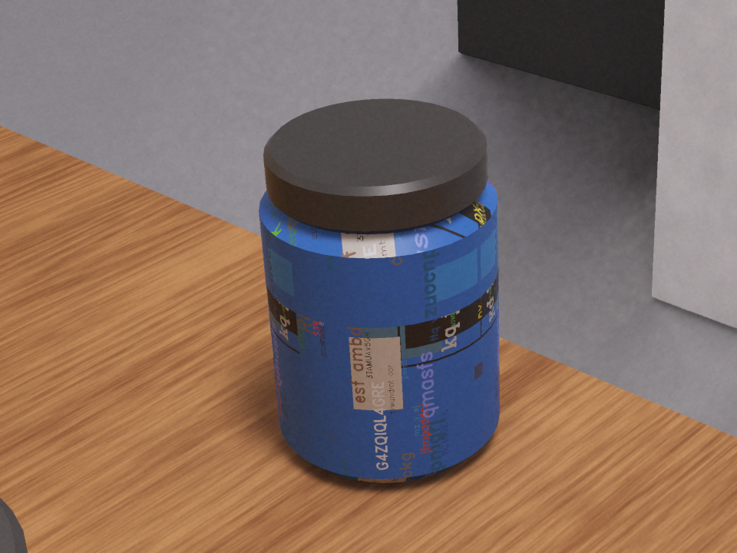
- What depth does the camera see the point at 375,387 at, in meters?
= 0.45
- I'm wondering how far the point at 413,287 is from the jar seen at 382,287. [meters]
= 0.01
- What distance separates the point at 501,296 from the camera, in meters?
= 2.02
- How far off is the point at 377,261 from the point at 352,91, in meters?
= 2.25
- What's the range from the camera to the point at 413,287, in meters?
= 0.44
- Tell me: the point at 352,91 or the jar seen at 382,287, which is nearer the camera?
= jar seen at 382,287
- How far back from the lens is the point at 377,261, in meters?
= 0.43
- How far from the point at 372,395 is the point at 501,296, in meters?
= 1.58
